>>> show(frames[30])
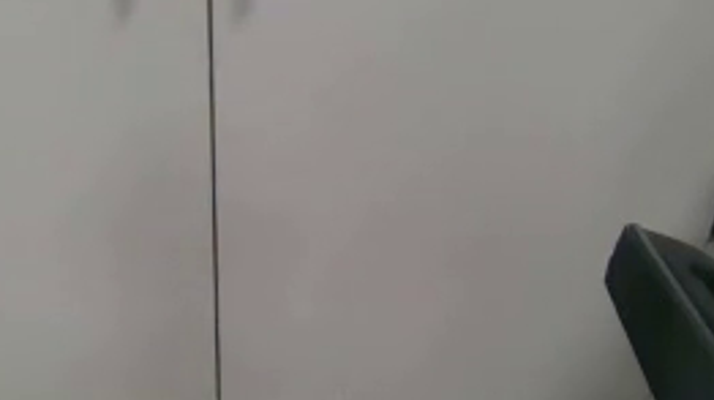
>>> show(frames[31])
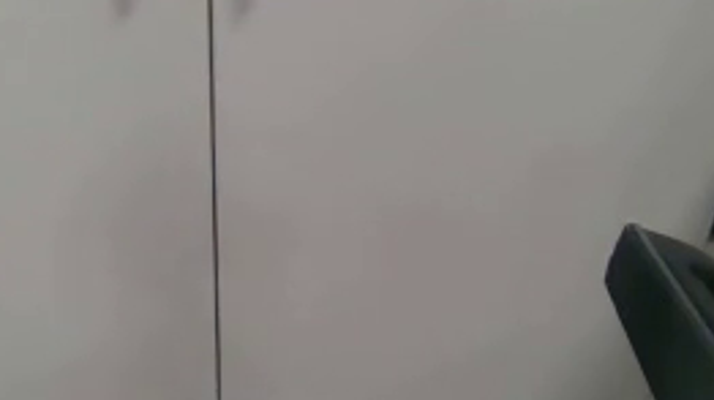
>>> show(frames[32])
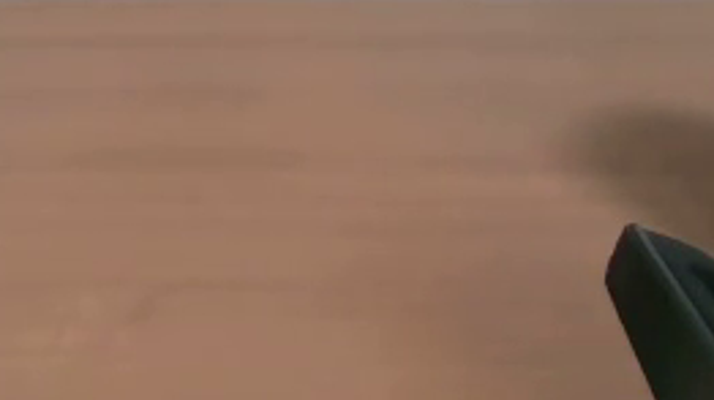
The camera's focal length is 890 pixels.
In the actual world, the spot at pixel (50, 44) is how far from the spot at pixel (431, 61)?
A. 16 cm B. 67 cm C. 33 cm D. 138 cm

C

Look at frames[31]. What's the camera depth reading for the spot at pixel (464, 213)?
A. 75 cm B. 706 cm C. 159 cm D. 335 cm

A

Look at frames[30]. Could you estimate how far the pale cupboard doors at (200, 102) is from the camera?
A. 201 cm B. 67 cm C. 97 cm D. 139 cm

B

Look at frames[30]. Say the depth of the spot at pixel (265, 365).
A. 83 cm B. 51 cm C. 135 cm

A

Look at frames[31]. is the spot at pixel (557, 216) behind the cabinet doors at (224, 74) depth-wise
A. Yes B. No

A

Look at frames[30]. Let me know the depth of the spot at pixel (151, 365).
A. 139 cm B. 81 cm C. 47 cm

B

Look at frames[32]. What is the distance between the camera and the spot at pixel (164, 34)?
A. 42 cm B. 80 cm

B

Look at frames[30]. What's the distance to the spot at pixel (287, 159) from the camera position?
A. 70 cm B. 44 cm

A

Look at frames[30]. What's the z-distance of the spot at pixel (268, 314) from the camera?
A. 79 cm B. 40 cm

A

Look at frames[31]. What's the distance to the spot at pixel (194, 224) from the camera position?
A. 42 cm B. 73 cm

B

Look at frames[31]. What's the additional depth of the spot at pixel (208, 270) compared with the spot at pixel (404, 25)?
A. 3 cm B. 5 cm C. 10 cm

C

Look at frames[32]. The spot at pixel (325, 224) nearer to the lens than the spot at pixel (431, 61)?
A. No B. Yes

B

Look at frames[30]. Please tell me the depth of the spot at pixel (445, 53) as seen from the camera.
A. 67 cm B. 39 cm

A

